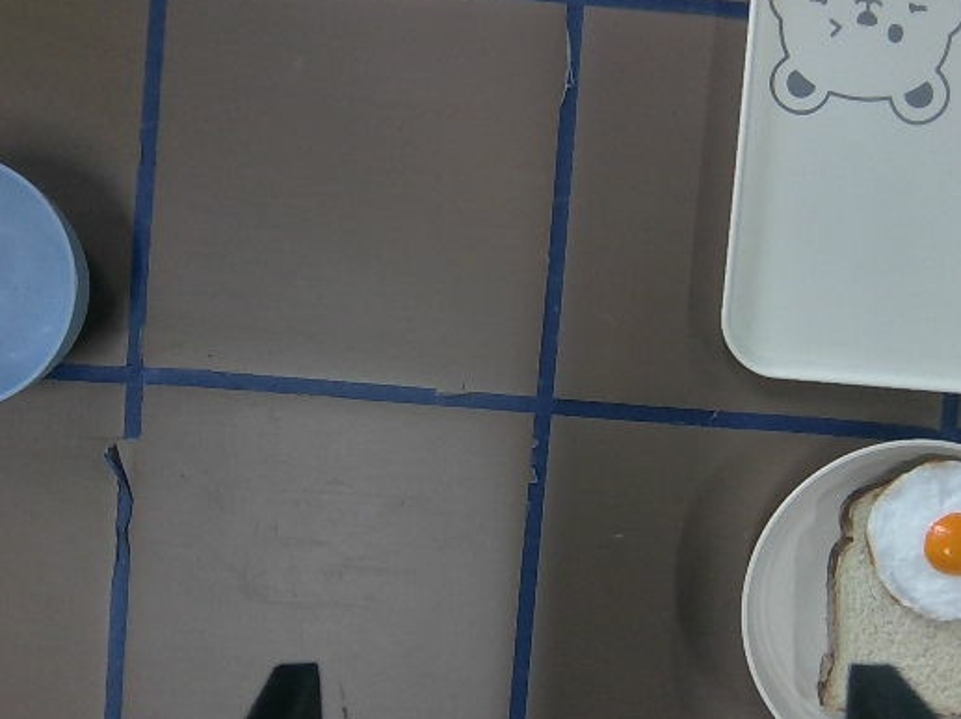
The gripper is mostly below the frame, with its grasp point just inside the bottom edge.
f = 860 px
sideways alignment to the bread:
Right: 9.6 in.
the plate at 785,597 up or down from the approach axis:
Down.
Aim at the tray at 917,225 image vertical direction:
Up.
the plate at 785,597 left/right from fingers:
Right: 5.8 in.
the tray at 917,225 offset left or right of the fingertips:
Right: 8.9 in.
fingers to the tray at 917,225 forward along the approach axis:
13.9 in.
